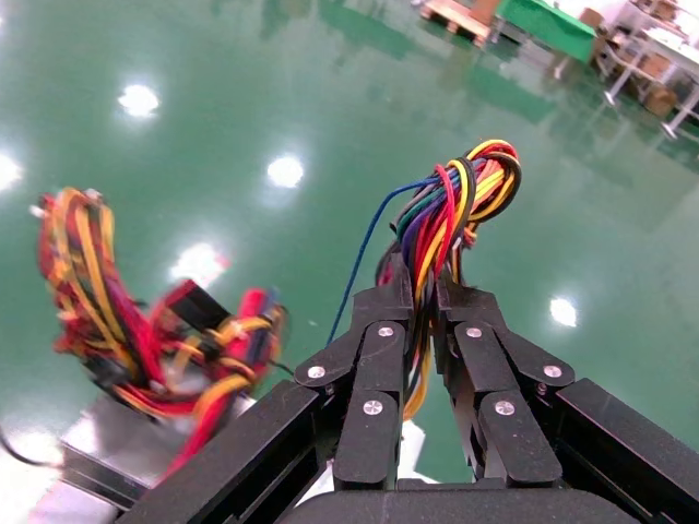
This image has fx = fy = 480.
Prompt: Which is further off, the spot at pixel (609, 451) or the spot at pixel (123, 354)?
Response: The spot at pixel (123, 354).

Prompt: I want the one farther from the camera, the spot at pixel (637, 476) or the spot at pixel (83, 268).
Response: The spot at pixel (83, 268).

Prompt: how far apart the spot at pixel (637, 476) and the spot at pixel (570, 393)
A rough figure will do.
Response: 19 mm.

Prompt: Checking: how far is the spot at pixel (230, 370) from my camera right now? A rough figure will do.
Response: 254 mm.

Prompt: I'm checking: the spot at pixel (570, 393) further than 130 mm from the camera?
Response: No.

